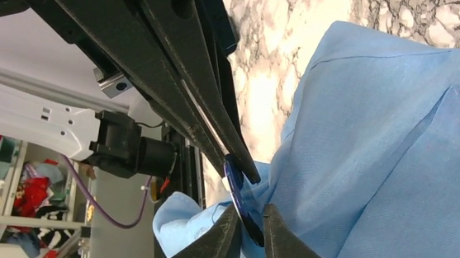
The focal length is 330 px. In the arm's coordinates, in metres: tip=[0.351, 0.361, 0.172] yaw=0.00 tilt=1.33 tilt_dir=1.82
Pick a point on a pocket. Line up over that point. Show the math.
Pocket: pixel (439, 212)
Where the gripper would land: (298, 220)
Offset right in the image ≈ 0.046 m
Offset up in the image ≈ 0.007 m
Image right, in the arm's axes = (cos(yaw), sin(yaw)) = (cos(0.00), sin(0.00)) = (1.000, 0.000)
Image up, in the arm's axes = (-sin(yaw), cos(yaw)) = (0.000, 1.000)
Move = offset right × image right + offset up × image up = 0.046 × (1.000, 0.000) + 0.007 × (0.000, 1.000) = (0.046, 0.007) m
Goal = tip + move = (0.351, 0.361) + (0.046, 0.007) = (0.397, 0.368) m
Distance to move = √(0.046² + 0.007²) = 0.047 m
Lined up to begin with (within 0.02 m)? 0.047 ≥ 0.02, so no
